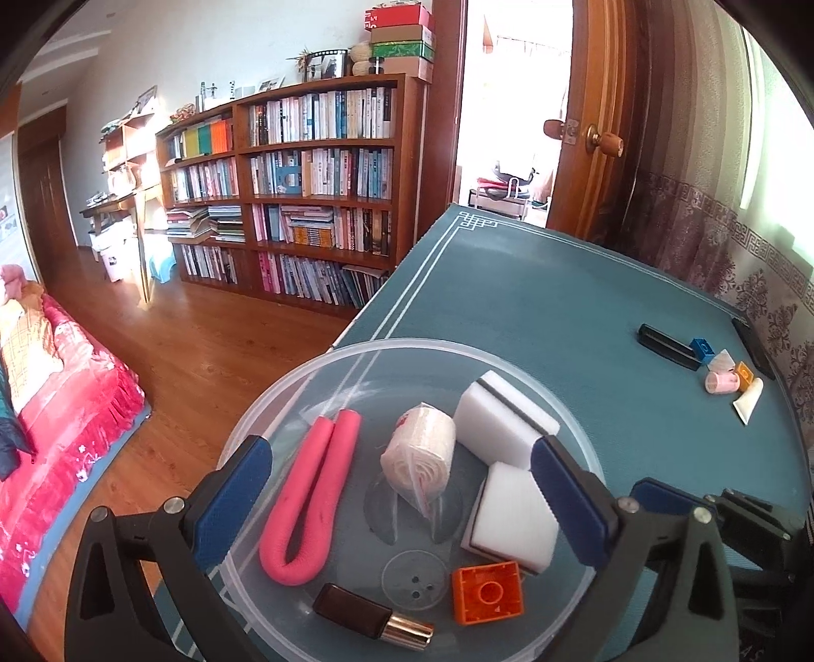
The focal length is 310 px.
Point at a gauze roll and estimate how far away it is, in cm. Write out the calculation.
Pixel: (419, 459)
Opposite edges: (389, 443), (449, 472)
Apparent size = √((449 − 389)² + (472 − 443)²) = 67 px
Physical size ≈ 3.5 cm
Distance from the camera = focal length × physical size ÷ apparent size = 310 × 3.5 ÷ 67 = 16.2 cm
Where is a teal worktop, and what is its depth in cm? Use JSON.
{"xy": [558, 306], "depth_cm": 33.6}
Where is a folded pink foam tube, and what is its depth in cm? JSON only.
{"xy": [310, 500], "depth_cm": 16.4}
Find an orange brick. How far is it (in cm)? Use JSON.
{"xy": [489, 593], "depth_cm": 11.7}
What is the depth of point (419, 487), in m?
0.15
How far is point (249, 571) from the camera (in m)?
0.12
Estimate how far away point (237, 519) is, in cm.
7.5
